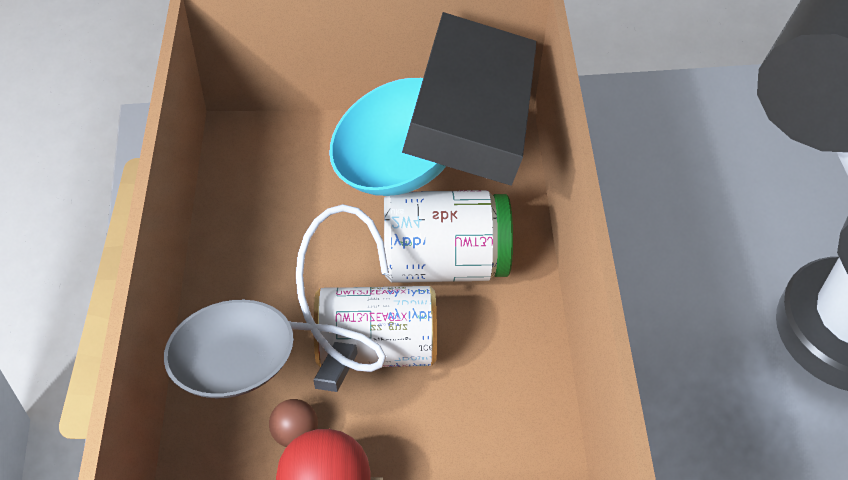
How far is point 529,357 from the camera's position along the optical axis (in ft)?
3.13

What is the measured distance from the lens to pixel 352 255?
3.367 ft

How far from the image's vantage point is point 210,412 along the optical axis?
911 mm

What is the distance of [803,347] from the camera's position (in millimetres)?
939

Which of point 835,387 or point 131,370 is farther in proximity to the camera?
point 835,387

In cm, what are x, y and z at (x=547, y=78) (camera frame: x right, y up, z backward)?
(13.2, 17.2, -106.8)

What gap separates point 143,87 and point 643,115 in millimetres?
1384

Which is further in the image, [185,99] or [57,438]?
[57,438]

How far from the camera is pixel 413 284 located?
3.297 ft

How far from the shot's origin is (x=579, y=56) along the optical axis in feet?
7.59

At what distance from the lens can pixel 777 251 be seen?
104.5 centimetres

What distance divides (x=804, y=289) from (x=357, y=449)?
46.7cm

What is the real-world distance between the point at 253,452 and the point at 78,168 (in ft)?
4.42

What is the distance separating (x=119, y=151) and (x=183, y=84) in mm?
145

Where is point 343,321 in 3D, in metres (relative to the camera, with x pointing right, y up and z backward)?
(-0.072, -0.072, -0.891)

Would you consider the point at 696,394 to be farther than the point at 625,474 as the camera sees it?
Yes

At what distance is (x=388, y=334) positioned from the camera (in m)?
0.89
